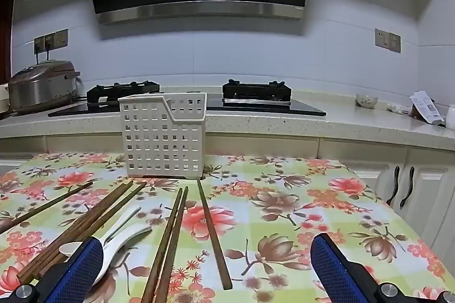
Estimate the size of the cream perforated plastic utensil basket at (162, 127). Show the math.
Physical size ≈ 14.7 cm
Edge pixels: (162, 93), (162, 176)
Size in the image = 176 - 93 = 83 px
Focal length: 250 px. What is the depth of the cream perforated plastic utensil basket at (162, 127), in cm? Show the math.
Distance from the camera = focal length · physical size / size in the image = 250 · 14.7 / 83 = 44.3 cm
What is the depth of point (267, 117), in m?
0.516
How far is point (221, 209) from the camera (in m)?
0.345
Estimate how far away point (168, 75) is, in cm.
107.2
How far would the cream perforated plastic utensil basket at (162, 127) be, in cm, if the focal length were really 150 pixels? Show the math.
Distance from the camera = focal length · physical size / size in the image = 150 · 14.7 / 83 = 26.6 cm
